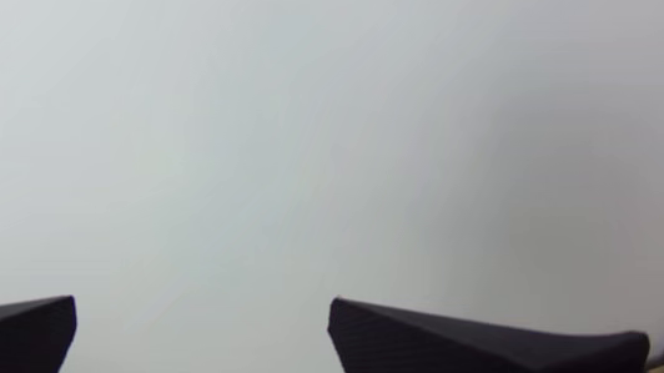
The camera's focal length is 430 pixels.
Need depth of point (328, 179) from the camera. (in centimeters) It's roughly 42.3 cm from the lens.
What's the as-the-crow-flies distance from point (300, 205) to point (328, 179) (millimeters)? ~40 mm
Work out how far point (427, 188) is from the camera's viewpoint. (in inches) That's 17.0 in.
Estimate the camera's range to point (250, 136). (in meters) Its depth is about 0.398 m.
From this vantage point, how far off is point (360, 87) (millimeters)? It's roughly 383 mm from the lens.
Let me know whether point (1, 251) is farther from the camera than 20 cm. yes
